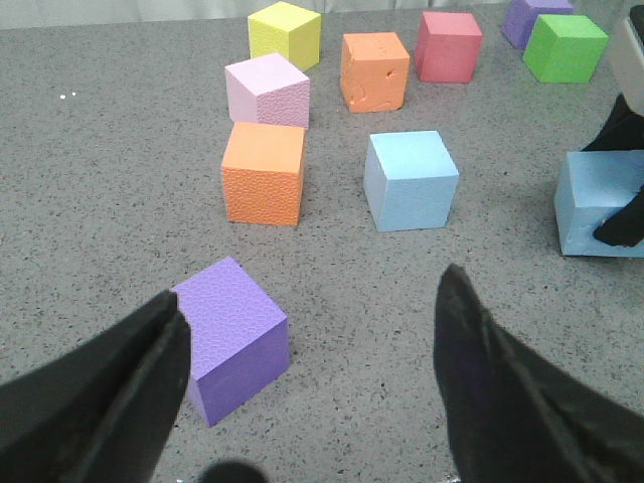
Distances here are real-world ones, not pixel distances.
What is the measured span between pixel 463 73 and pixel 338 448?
45.4 centimetres

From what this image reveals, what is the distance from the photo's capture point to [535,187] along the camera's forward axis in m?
0.463

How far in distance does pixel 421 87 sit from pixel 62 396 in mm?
567

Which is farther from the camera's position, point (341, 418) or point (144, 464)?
point (341, 418)

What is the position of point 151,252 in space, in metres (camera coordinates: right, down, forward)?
(-0.134, 0.026, 0.387)

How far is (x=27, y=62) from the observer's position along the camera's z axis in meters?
0.582

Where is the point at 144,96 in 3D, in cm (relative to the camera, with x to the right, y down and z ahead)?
(-19.6, -13.5, 54.5)

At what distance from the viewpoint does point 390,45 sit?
51.9 cm

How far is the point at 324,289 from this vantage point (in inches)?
14.50

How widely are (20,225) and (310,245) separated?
0.765ft

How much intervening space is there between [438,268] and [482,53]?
384 mm

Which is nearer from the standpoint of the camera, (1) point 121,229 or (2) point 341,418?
(2) point 341,418

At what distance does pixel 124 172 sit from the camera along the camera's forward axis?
17.79 inches

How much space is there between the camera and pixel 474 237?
413 mm

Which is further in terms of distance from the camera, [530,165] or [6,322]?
[530,165]

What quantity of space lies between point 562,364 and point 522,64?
0.429 metres

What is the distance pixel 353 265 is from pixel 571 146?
286mm

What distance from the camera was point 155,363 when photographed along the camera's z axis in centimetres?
9.1

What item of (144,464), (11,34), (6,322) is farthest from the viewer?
(11,34)

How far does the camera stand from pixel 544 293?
1.230 feet

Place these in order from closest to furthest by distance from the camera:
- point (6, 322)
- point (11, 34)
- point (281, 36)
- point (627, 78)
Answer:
1. point (627, 78)
2. point (6, 322)
3. point (281, 36)
4. point (11, 34)

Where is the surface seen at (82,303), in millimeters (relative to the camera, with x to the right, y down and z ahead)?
(-170, 59, 350)

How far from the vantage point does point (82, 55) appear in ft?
1.966
